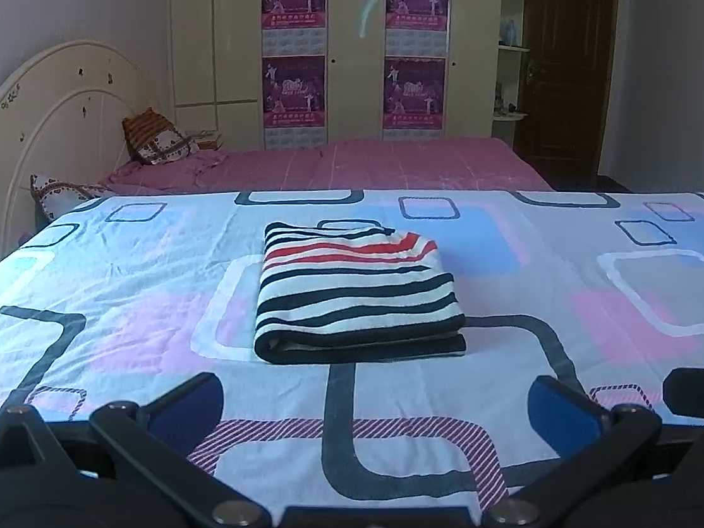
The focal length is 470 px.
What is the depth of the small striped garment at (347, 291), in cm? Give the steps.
Actual size ~ 21.7 cm
Endpoints: (257, 292), (454, 290)
Size in pixels = sqrt((454 - 257)**2 + (292 - 290)**2) = 197 px
Distance from the camera = focal length * actual size / size in pixels = 470 * 21.7 / 197 = 51.8 cm
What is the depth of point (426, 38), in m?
2.642
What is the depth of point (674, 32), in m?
2.505
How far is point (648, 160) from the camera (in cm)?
302.7
